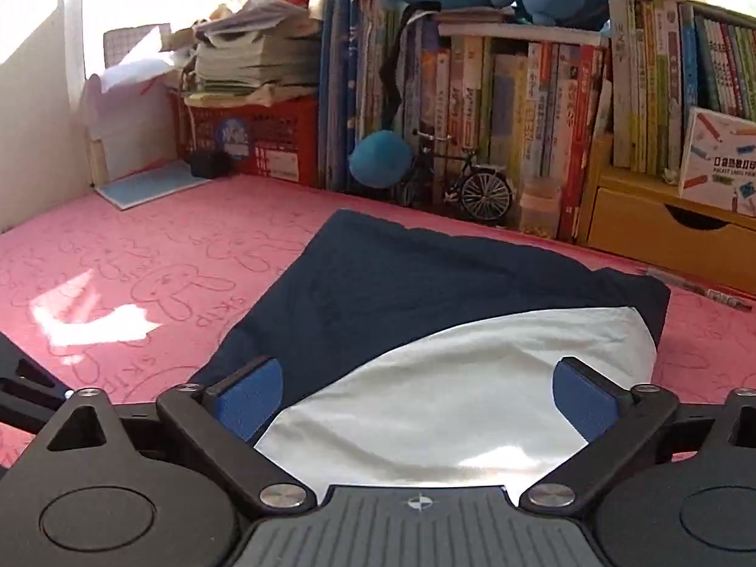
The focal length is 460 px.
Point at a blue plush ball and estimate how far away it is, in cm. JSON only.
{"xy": [380, 158], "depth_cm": 55.7}
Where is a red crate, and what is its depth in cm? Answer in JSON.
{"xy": [268, 142], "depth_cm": 65.9}
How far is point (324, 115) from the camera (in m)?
0.598
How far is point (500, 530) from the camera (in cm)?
4.9
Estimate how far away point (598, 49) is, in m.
0.426
